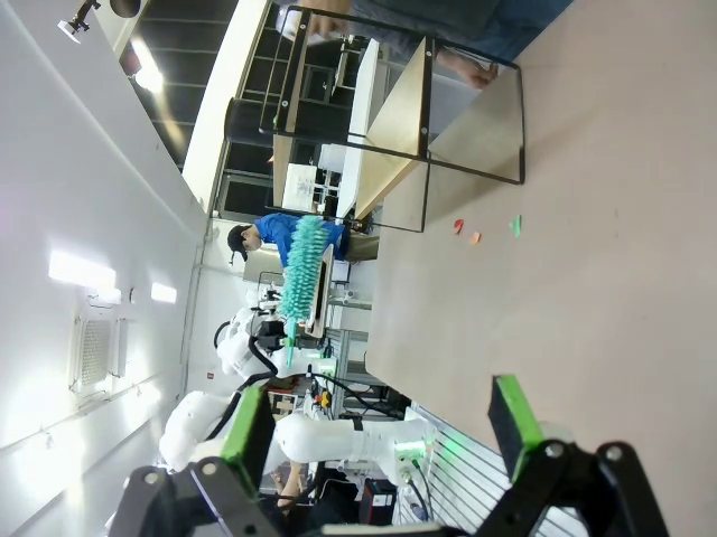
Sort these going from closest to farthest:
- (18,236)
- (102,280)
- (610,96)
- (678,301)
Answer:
(678,301)
(610,96)
(18,236)
(102,280)

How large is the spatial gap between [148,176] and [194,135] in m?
2.268

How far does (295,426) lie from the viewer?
3.157 ft

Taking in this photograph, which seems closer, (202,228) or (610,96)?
(610,96)

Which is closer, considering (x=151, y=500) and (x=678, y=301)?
(x=151, y=500)

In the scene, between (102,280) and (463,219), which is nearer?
(463,219)

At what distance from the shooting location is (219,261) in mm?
5578

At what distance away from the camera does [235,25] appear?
541.7cm

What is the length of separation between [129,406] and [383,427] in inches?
134.11

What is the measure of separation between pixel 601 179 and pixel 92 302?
3231mm

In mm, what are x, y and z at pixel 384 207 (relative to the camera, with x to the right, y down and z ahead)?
(82, -221, 1276)

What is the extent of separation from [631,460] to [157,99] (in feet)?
21.365

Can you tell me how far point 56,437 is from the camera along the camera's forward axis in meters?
1.979

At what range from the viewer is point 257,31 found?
5.494 meters

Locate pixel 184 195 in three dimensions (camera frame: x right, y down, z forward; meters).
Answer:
(-2.148, -1.002, 4.574)

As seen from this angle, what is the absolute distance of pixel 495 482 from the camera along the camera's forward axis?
0.686m

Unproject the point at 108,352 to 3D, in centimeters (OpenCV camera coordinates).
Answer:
(-212.5, 64.6, 291.8)

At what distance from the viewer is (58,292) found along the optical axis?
7.001 feet

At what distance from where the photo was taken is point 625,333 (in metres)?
0.315

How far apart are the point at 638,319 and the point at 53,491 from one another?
301.7cm

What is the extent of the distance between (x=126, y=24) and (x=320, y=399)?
5.346 meters

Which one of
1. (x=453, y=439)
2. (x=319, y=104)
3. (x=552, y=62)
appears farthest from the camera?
(x=319, y=104)

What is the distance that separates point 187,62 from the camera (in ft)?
17.092
